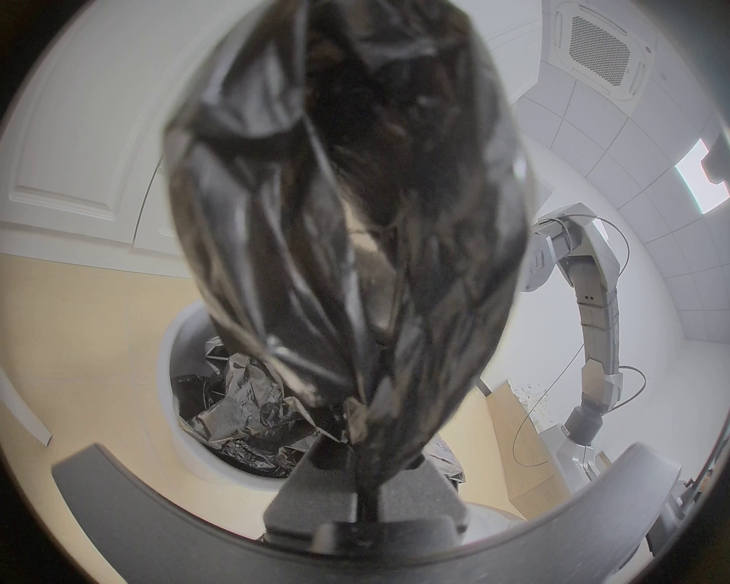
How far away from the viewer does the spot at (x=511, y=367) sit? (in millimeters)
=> 1799 mm
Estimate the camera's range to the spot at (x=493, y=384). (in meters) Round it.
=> 1.88 m
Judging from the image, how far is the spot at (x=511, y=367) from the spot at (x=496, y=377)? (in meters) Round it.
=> 0.20 m
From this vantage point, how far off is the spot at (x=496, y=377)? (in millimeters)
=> 1869 mm
